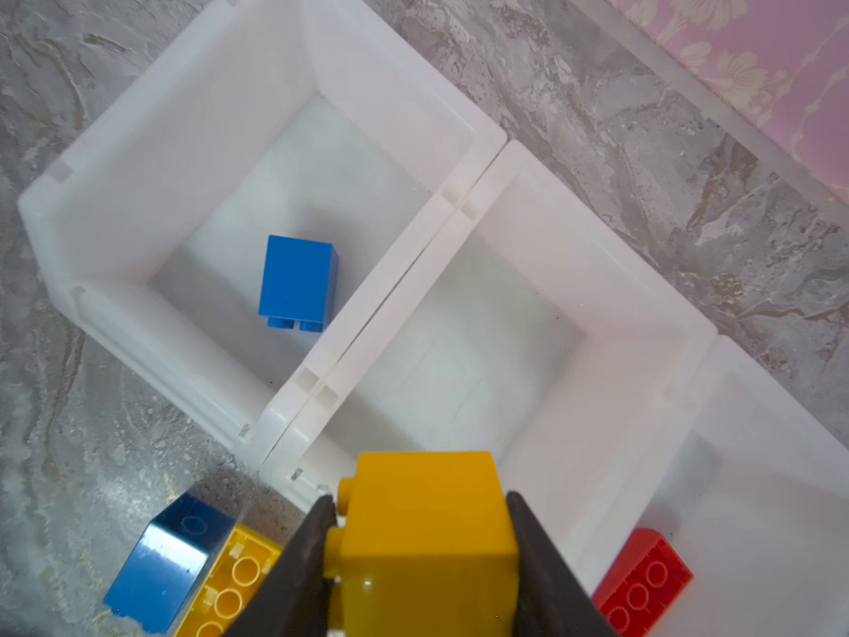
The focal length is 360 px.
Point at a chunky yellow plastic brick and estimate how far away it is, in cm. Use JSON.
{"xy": [424, 547], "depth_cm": 7.5}
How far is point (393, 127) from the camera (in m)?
0.188
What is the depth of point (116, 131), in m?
0.131
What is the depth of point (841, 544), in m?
0.167
